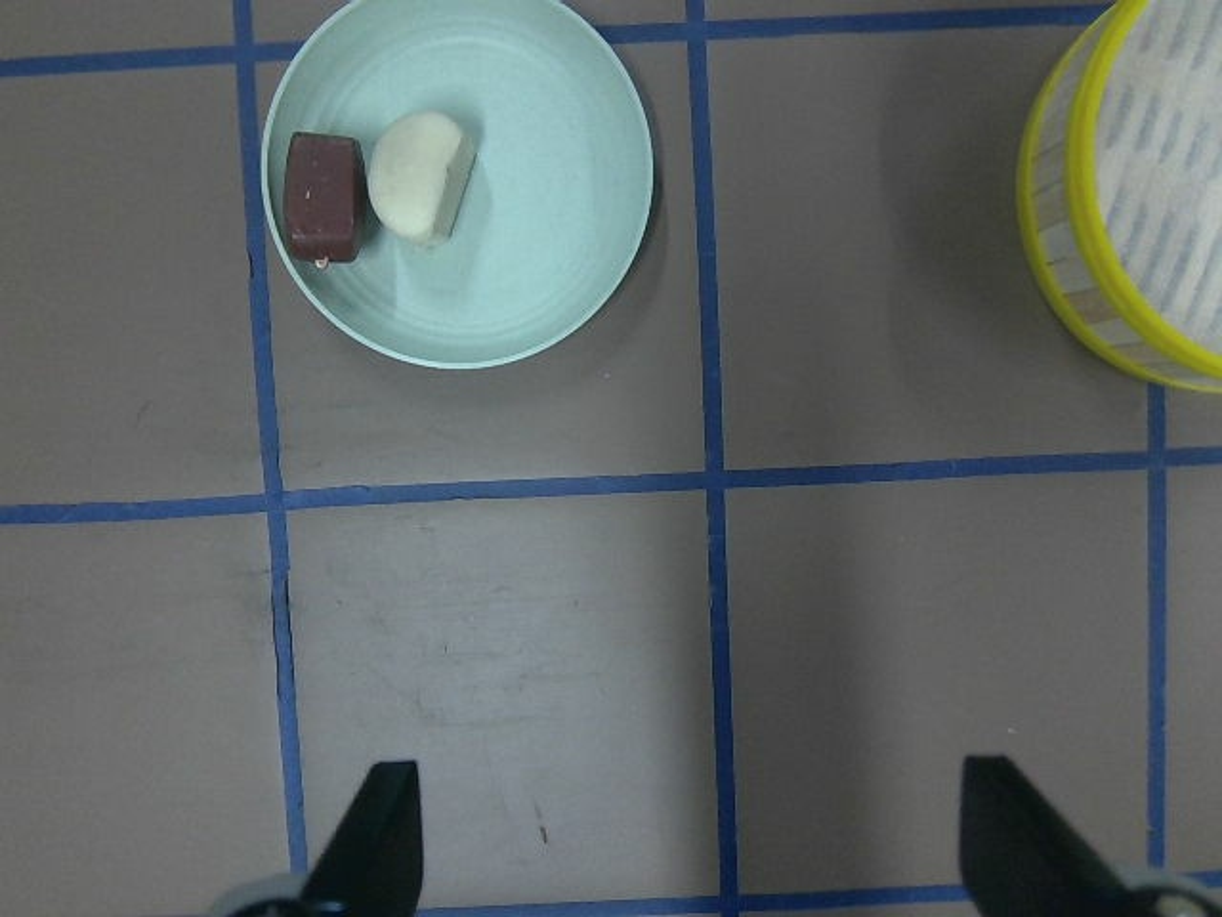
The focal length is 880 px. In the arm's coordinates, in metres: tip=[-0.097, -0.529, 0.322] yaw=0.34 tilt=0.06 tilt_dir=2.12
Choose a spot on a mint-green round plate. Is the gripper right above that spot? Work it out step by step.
Mint-green round plate: pixel (541, 249)
Going straight down, the gripper lands at: (646, 536)
Error right in the picture ~ -0.055 m
Error up in the picture ~ 0.155 m
Picture right, in the arm's axes = (cos(yaw), sin(yaw)) = (cos(0.34), sin(0.34)) = (0.943, 0.333)
Picture up, in the arm's axes = (-sin(yaw), cos(yaw)) = (-0.333, 0.943)
Move = error right * picture right + error up * picture up = -0.055 * (0.943, 0.333) + 0.155 * (-0.333, 0.943) = (-0.103, 0.128) m
New position = tip + move = (-0.097, -0.529) + (-0.103, 0.128) = (-0.200, -0.401) m
Length of the move = sqrt((-0.103)**2 + 0.128**2) = 0.164 m
Lined up (within 0.02 m)? 0.164 >= 0.02, so no
